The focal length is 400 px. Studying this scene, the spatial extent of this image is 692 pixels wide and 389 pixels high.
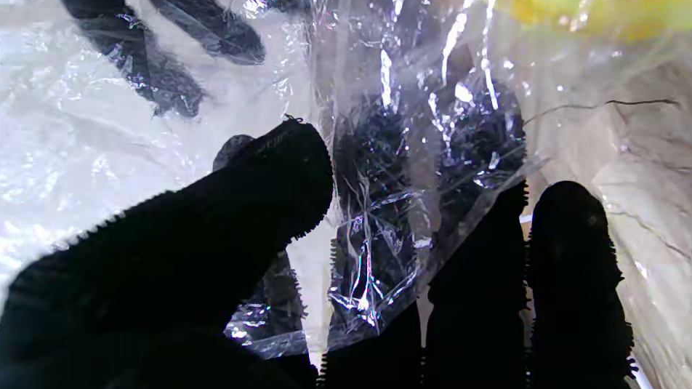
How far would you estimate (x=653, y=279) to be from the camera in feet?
0.602

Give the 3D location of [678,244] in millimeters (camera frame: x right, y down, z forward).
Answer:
(142, 21, 155)

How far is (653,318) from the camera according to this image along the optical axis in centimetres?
19.5

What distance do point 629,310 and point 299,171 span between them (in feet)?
0.782

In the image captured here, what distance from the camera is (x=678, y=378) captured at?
187 millimetres

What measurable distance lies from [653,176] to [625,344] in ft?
0.331

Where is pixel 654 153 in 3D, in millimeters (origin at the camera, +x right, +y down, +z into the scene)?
(131, -18, 156)

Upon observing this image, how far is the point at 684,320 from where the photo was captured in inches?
6.53

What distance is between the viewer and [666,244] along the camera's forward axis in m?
0.164

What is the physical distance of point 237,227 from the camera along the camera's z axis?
7.4 centimetres

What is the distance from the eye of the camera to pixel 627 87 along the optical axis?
16.6cm

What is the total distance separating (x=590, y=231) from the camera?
10.5 cm

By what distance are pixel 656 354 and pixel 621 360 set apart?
16.0 cm

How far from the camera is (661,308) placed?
0.184 metres

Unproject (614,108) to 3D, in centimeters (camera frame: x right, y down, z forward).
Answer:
(13.1, -4.2, 18.1)
